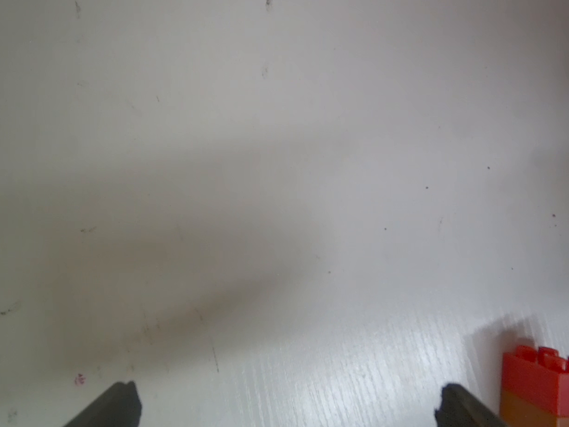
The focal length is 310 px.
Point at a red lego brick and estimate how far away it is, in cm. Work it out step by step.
Pixel: (556, 383)
Edges: (546, 410), (562, 358)
Apparent span = sqrt((562 - 546)^2 + (410 - 358)^2) = 54 px
Physical span ≈ 2.6 cm
Depth = focal length * physical span / apparent span = 310 * 2.6 / 54 = 14.9 cm
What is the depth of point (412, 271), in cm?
17.1
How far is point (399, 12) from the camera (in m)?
0.18
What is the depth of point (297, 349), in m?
0.16
